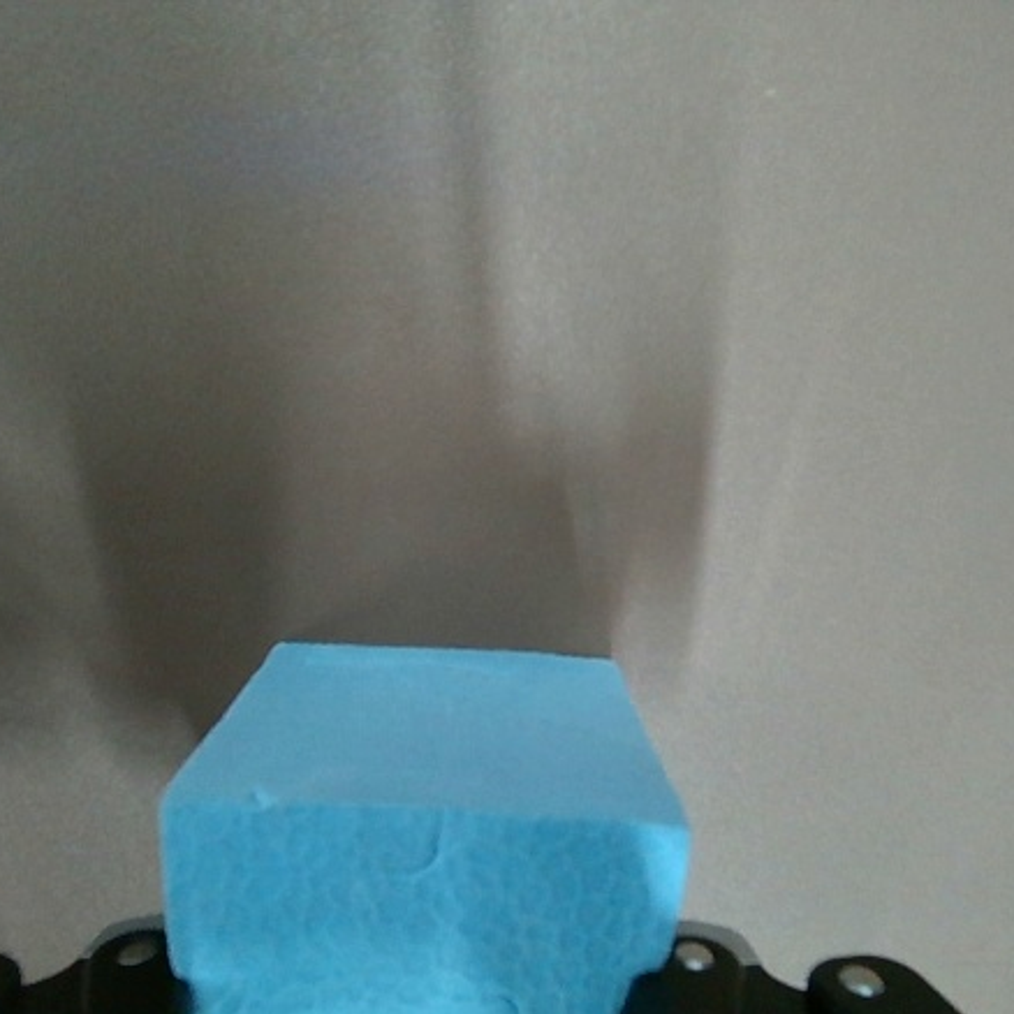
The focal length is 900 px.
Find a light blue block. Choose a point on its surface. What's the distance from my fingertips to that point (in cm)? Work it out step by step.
Where the fingertips would meet: at (432, 904), depth: about 16.4 cm
Light blue block: at (427, 843), depth: about 9.9 cm
Ahead = object depth - fingertip depth = 9.9 - 16.4 = -6.5 cm
Right of the fingertips: about 0.4 cm
Down from the fingertips: about -3.2 cm
Distance = sqrt(ahead^2 + right^2 + down^2) = sqrt((-6.5)^2 + 0.4^2 + (-3.2)^2) = 7.3 cm
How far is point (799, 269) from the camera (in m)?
0.13
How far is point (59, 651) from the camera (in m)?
0.14
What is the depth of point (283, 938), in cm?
10.1
